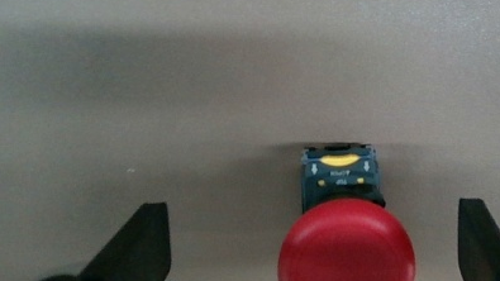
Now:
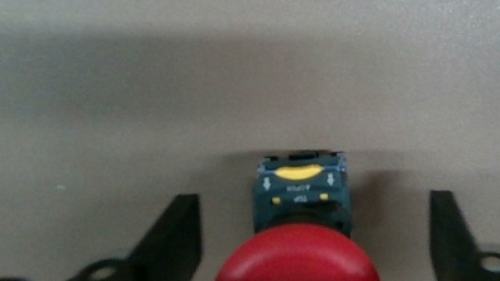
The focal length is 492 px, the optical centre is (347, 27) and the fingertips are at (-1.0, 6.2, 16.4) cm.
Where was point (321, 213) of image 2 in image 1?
[360, 193]
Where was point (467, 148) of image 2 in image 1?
[477, 144]
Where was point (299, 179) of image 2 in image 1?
[340, 165]
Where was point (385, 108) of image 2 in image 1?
[407, 107]
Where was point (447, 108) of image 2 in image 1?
[460, 108]
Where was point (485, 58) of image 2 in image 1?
[494, 66]
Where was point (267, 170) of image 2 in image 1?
[311, 158]
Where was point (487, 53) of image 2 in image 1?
[496, 62]
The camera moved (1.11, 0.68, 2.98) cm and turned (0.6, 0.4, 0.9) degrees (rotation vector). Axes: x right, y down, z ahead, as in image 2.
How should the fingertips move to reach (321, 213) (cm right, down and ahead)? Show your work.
Same point in image 1: (360, 193)
Lens distortion: small
Corrected for the turn = (360, 193) rotated by (-0.6, -0.4, -0.9) degrees = (359, 199)
Disparity in x = 359 − 321 = 38 px
Pixels from centre = 359 − 347 = 12 px
Depth = (focal length × move right − pixels from centre × move ahead) / disparity = (492 × 1.11 − 12 × 2.98) / 38 = (546.12 − 35.76) / 38 = 510.36 / 38 = 13.4 cm
Right of the camera = (x − centre x) × depth / focal length = (321 − 347) × 13.4 / 492 = -0.7 cm
Down from the camera = (y − centre y) × depth / focal length = (213 − 27) × 13.4 / 492 = 5.1 cm
Offset = (right, down, depth) − fingertips = (-0.7, 5.1, 13.4) − (-1.0, 6.2, 16.4) = (0.3, -1.1, -3.0) cm
If I closed now, would that point be between the fingertips? maybe
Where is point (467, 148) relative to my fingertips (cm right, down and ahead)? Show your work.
Same point in image 1: (477, 144)
Lens distortion: small
Corrected for the turn = (477, 144) rotated by (-0.6, -0.4, -0.9) degrees = (476, 147)
Disparity in x = 476 − 467 = 9 px, too small to triangulate
Depth by eye ≈ 18.4 cm
Right of the camera = (x − centre x) × depth / focal length = (467 − 347) × 18.4 / 492 = 4.5 cm
Down from the camera = (y − centre y) × depth / focal length = (148 − 27) × 18.4 / 492 = 4.5 cm
Offset = (right, down, depth) − fingertips = (4.5, 4.5, 18.4) − (-1.0, 6.2, 16.4) = (5.5, -1.7, 2.0) cm
If I closed now, would that point be between the fingertips? no
